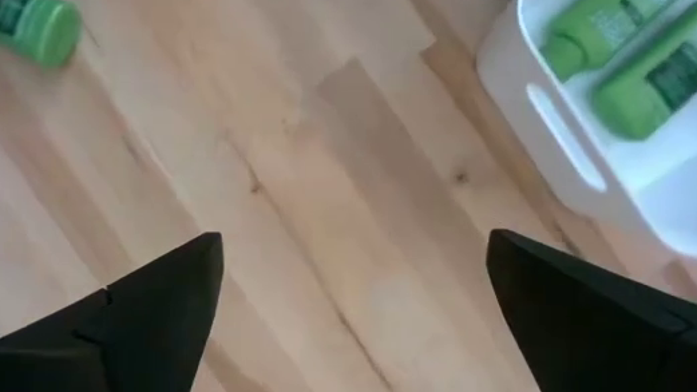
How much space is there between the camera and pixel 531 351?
0.09 metres

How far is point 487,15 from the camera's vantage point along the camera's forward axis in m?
0.25

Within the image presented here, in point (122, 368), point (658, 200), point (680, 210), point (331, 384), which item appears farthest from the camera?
point (331, 384)

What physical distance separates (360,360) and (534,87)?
0.578 feet

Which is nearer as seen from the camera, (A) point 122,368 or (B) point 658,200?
(A) point 122,368

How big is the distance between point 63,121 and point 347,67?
17.2 cm

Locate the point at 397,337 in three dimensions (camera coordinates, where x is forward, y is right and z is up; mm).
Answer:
(261, 29, -83)

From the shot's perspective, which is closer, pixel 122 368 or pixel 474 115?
pixel 122 368

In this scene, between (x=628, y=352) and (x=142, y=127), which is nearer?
(x=628, y=352)

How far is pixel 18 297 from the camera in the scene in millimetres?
253

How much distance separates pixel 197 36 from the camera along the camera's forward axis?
249mm

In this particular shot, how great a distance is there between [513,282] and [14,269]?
28.5 centimetres

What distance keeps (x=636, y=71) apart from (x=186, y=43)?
244 mm

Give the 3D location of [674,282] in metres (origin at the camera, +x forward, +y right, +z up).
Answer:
(0.262, 0.189, -0.050)

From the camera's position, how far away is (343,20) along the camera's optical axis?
9.87 inches

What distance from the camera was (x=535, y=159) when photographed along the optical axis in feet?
0.81

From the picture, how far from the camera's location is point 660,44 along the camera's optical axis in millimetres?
226

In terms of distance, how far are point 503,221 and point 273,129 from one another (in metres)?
0.14

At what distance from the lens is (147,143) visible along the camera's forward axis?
0.823 ft

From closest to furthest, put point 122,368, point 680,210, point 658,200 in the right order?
point 122,368, point 680,210, point 658,200

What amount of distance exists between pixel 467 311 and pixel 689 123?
0.17 metres

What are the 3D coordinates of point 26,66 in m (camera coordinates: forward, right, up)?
(0.246, -0.193, 0.078)

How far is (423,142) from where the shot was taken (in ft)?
0.84
